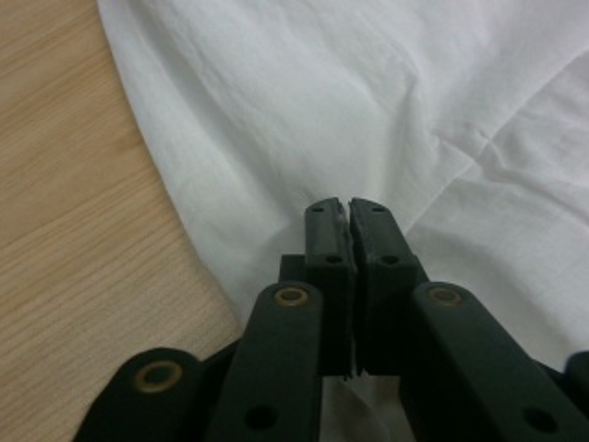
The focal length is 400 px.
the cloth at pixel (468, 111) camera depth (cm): 13.7
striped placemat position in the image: not in the image
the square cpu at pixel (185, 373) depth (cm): not in the image
